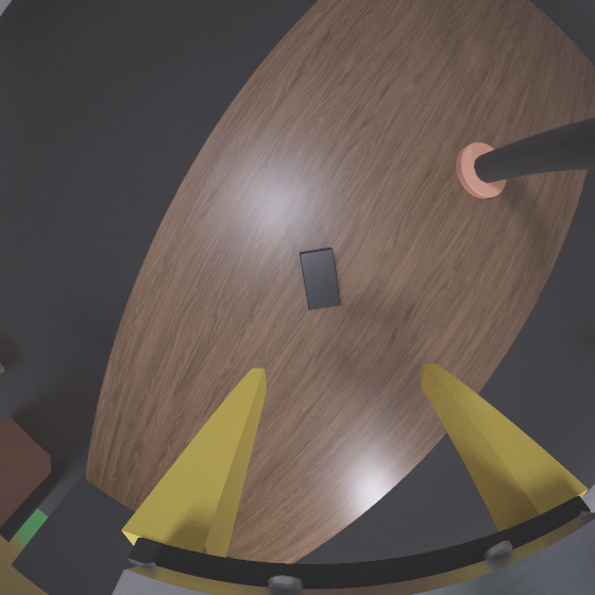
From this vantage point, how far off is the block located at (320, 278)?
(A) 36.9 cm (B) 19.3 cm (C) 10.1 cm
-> A
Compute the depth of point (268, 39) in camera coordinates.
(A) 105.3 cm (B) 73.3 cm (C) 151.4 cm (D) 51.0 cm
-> A
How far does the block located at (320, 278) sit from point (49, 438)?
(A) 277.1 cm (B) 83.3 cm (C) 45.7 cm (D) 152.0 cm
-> A
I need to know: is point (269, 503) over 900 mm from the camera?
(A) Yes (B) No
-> B
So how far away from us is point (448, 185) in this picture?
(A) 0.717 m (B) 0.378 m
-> B
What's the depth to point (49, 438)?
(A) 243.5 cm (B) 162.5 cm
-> B
